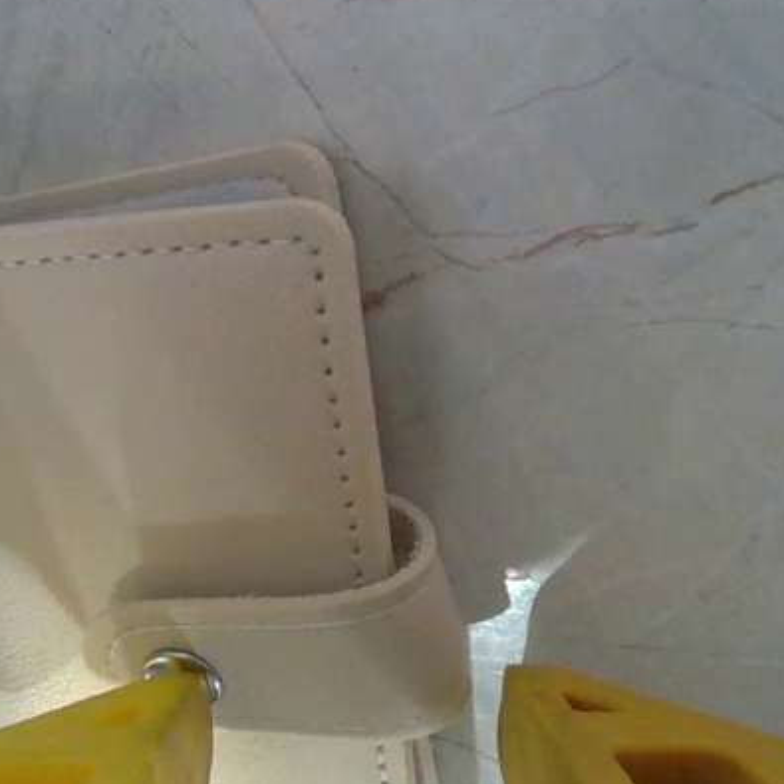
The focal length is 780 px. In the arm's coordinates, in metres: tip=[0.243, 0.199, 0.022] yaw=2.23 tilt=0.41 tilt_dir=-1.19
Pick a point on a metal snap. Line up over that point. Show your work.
Metal snap: pixel (211, 683)
Spot straight below the gripper: (352, 711)
Gap right in the image ≈ -0.014 m
Gap up in the image ≈ 0.006 m
Image right, in the arm's axes = (cos(yaw), sin(yaw)) = (cos(2.23), sin(2.23)) = (-0.612, 0.790)
Image up, in the arm's axes = (-sin(yaw), cos(yaw)) = (-0.790, -0.612)
Move = gap right × image right + gap up × image up = -0.014 × (-0.612, 0.790) + 0.006 × (-0.790, -0.612) = (0.004, -0.015) m
New position = tip + move = (0.243, 0.199) + (0.004, -0.015) = (0.247, 0.184) m
Length of the move = √(0.004² + (-0.015)²) = 0.016 m
Lined up before moving (within 0.02 m)? 0.016 < 0.02, so yes
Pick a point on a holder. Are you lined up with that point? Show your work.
Holder: pixel (110, 415)
Spot straight below the gripper: (352, 711)
Gap right in the image ≈ -0.025 m
Gap up in the image ≈ 0.037 m
Image right, in the arm's axes = (cos(yaw), sin(yaw)) = (cos(2.23), sin(2.23)) = (-0.612, 0.790)
Image up, in the arm's axes = (-sin(yaw), cos(yaw)) = (-0.790, -0.612)
Move = gap right × image right + gap up × image up = -0.025 × (-0.612, 0.790) + 0.037 × (-0.790, -0.612) = (-0.014, -0.042) m
New position = tip + move = (0.243, 0.199) + (-0.014, -0.042) = (0.229, 0.157) m
Length of the move = √((-0.014)² + (-0.042)²) = 0.044 m
Lined up (within 0.02 m)? 0.044 ≥ 0.02, so no
